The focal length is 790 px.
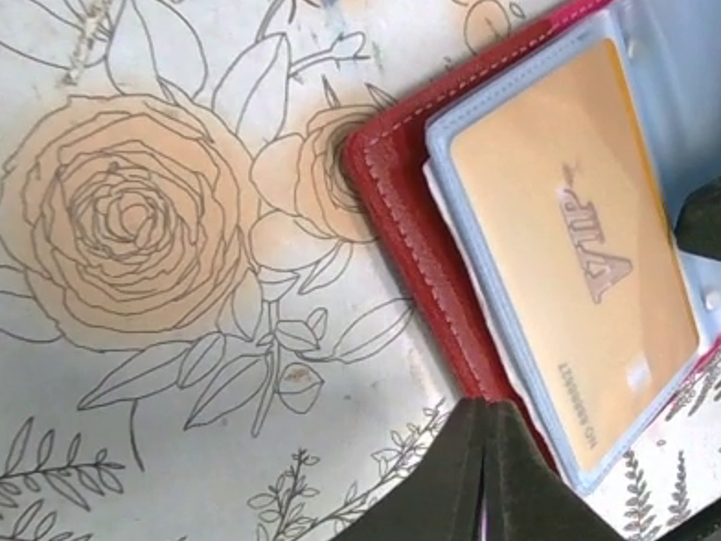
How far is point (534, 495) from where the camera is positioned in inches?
3.67

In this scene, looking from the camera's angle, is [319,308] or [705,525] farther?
[705,525]

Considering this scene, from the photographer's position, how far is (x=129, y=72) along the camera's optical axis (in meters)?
0.132

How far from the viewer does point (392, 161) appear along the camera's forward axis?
0.492 ft

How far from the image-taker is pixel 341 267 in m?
0.153

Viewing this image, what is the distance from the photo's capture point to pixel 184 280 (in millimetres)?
139

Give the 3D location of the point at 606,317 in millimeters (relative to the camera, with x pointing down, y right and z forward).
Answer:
(11, 57, 177)

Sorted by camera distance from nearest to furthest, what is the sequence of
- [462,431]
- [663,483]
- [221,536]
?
1. [462,431]
2. [221,536]
3. [663,483]

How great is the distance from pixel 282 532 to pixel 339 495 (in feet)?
0.042

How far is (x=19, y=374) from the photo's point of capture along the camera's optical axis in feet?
0.420

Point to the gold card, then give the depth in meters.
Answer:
(580, 243), 0.171 meters

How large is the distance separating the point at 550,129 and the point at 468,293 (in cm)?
3.9

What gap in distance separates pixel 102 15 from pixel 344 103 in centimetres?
4.2

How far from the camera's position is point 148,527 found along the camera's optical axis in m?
0.139

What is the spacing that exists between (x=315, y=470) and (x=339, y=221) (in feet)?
0.157

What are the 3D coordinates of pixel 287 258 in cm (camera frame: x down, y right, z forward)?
(-0.2, -1.2, 14.8)

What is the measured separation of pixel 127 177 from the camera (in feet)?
0.437

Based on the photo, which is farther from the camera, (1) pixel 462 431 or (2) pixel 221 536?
(2) pixel 221 536
